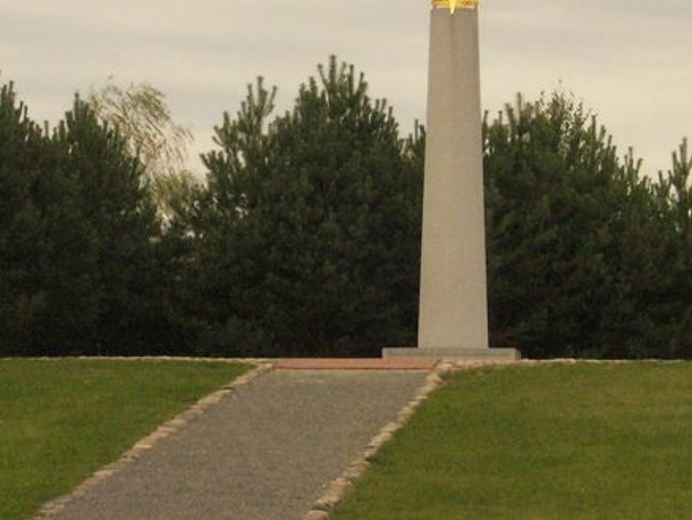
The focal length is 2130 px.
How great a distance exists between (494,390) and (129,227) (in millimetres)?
21827

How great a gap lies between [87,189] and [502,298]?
1020cm

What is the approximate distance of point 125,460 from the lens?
23471 mm

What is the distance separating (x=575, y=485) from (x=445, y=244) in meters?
13.1

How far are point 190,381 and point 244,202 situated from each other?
18.8 m

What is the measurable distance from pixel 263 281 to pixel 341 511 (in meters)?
25.4

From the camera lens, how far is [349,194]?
4627 centimetres

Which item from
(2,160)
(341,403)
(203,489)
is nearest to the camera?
(203,489)

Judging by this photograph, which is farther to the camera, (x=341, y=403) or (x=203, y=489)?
(x=341, y=403)

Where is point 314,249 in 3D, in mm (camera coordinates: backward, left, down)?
(-45576, 677, -220)

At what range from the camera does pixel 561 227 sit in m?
46.4

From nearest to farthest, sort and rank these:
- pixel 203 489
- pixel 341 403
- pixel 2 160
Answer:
pixel 203 489 < pixel 341 403 < pixel 2 160

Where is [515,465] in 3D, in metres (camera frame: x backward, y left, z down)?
(-23.01, -1.83, 2.21)

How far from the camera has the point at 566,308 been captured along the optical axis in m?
45.6

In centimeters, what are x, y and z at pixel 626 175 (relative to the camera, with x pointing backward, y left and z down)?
(-4887, -644, -195)

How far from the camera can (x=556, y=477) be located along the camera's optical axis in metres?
22.2

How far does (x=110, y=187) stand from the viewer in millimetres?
48994

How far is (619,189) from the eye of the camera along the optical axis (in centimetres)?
4772

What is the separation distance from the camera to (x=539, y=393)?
2771 cm

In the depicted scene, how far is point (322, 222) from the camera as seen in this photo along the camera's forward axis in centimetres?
4569

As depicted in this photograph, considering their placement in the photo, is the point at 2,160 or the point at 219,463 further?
the point at 2,160

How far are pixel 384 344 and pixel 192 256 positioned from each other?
5.68m

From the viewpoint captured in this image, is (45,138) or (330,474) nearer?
(330,474)
